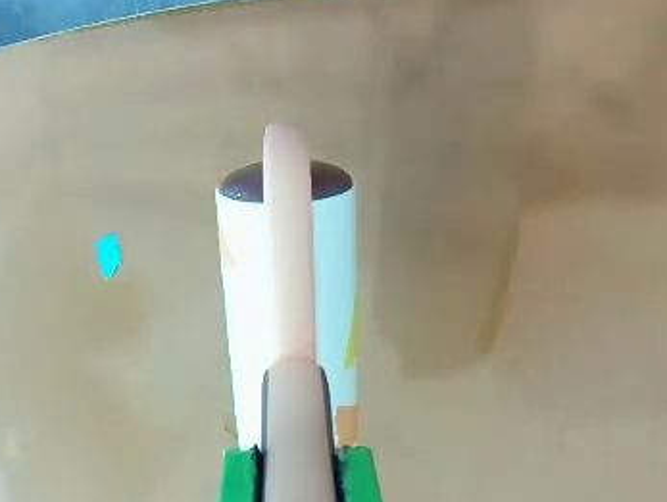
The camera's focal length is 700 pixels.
Question: How far back from the lens is pixel column 525, row 264?
a: 25 cm
b: 14 cm
Answer: a

Question: Give me the depth of pixel column 642, row 116.
a: 33 cm
b: 22 cm
c: 50 cm
Answer: b

Question: camera to pixel column 379, row 156 distance pls
a: 48 cm
b: 28 cm
Answer: b

Question: Which object, pixel column 591, row 166 or pixel column 197, row 37, has more distance to the camera?
a: pixel column 197, row 37
b: pixel column 591, row 166
Answer: a

